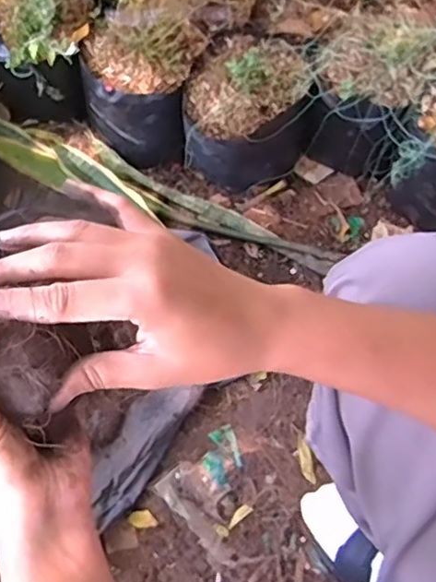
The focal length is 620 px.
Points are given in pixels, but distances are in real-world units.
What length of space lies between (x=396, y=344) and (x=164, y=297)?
0.129 m

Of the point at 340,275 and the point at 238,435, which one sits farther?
the point at 238,435

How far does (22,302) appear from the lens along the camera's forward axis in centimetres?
27.2

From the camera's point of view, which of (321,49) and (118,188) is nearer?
(321,49)

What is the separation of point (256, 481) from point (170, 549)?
12.0 centimetres

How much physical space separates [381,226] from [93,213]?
374 millimetres

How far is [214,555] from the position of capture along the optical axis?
0.700 meters

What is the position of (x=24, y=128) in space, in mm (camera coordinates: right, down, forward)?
(-273, -229, 830)

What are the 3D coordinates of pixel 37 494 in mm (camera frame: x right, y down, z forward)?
(-84, 93, 287)

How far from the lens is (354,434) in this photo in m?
0.412

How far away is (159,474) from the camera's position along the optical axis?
2.429ft

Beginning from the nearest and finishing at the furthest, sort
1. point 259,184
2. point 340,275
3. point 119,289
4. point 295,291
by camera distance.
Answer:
point 119,289 < point 295,291 < point 340,275 < point 259,184

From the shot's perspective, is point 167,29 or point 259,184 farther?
point 259,184

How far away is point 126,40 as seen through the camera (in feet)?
2.383

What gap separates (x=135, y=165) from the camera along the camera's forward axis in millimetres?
841

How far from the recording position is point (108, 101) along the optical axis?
0.736 meters

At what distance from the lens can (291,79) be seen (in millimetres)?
729

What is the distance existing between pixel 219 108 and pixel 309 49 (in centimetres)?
13.0

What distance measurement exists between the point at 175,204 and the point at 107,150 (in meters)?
0.122

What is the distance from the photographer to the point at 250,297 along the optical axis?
0.315 metres

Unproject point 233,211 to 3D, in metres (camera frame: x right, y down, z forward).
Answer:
(0.019, -0.109, 0.836)

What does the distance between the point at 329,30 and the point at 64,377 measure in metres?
0.594

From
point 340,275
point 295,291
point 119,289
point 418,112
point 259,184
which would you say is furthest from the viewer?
point 259,184
